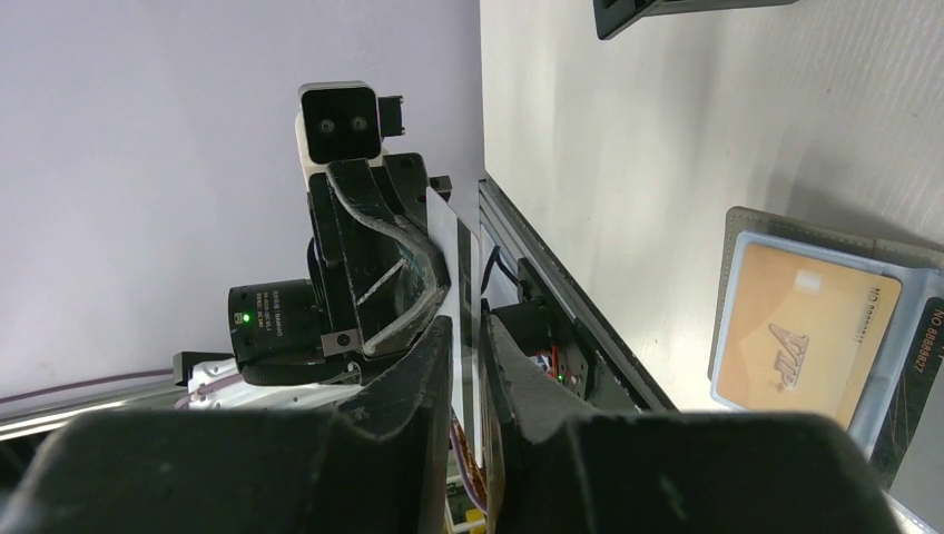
What lateral correction lines the TCP up with the gold card (cm)? Answer: right: 14.1 centimeters
Forward gap along the tool axis between gripper tips and the gold card (cm)? Answer: about 2.9 centimeters
